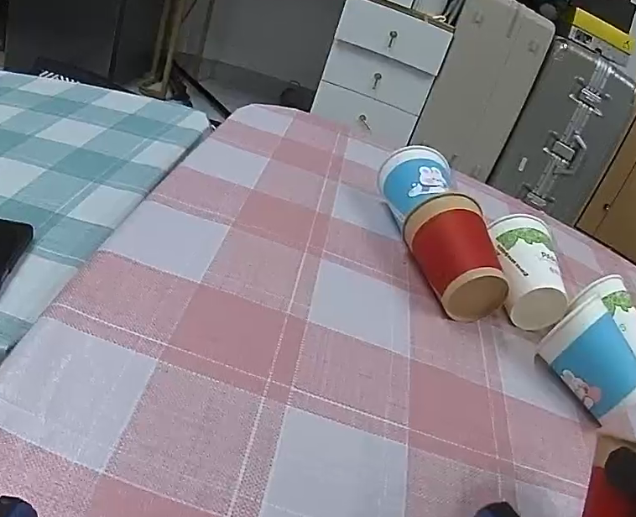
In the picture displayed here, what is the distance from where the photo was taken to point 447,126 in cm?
195.2

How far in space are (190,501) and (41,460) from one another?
83 millimetres

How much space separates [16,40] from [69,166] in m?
2.21

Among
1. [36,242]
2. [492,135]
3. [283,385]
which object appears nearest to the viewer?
[283,385]

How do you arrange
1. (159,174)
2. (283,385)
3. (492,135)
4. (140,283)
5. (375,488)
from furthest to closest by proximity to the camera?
1. (492,135)
2. (159,174)
3. (140,283)
4. (283,385)
5. (375,488)

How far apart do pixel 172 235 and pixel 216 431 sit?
0.641ft

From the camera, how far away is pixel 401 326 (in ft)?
1.39

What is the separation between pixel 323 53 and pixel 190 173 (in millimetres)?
2185

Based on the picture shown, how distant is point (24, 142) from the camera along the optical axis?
700mm

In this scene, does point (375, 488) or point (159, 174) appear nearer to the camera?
point (375, 488)

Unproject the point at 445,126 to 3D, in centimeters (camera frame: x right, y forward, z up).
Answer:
(50.5, 195.3, 53.0)

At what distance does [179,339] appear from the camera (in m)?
0.33

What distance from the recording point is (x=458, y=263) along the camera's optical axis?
0.44m

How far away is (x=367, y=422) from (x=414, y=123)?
182.7cm

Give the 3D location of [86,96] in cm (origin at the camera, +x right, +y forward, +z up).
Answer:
(-43.5, 90.5, 33.5)

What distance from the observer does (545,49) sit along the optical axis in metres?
1.68

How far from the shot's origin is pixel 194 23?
2.51 meters

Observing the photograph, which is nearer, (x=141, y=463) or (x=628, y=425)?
(x=141, y=463)

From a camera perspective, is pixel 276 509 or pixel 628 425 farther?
pixel 628 425

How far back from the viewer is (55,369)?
0.28 meters

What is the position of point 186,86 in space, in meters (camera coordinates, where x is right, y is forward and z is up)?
(-0.599, 2.334, 0.846)

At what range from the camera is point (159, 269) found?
1.249ft

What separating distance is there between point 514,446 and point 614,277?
0.25 metres
